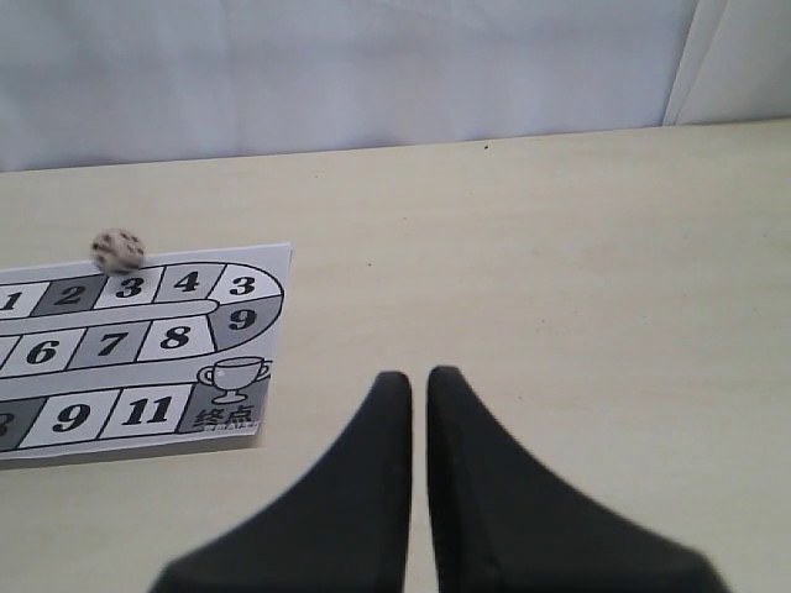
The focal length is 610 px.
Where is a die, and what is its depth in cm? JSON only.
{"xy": [118, 250], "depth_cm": 49.4}
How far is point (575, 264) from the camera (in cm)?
47.2
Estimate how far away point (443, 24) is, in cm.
60.7
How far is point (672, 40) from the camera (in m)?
0.62
